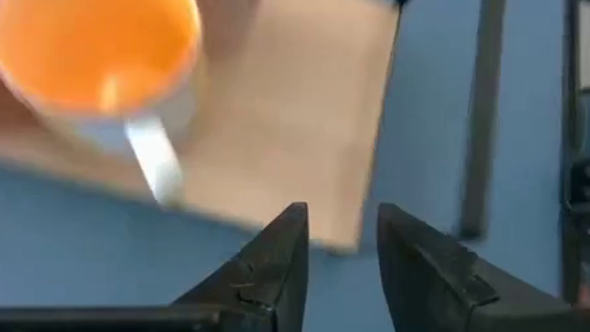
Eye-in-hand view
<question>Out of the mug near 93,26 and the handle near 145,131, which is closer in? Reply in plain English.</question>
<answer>The nearer one is the handle.</answer>
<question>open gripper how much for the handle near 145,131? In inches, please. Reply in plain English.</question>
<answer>That'd be about 0.6 in.</answer>
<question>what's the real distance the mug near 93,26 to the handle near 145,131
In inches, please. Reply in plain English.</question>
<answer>About 2.8 in.</answer>
